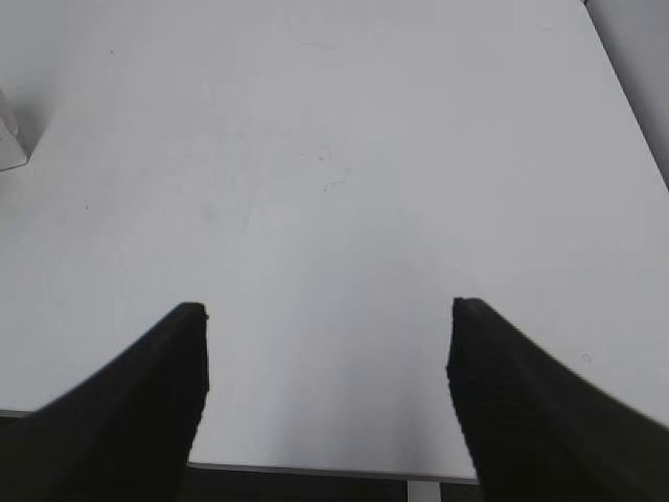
Measured in 3D, the distance from the spot at pixel (375,447) to the spot at pixel (633,271) is 260 mm.
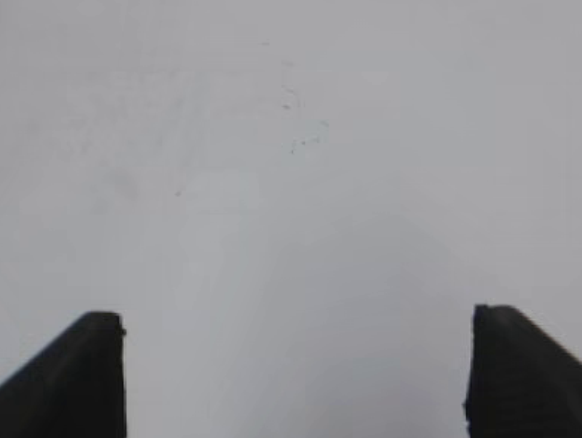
Measured in 3D, the distance from the spot at pixel (200,11) to the spot at pixel (481,131) is 222 mm.
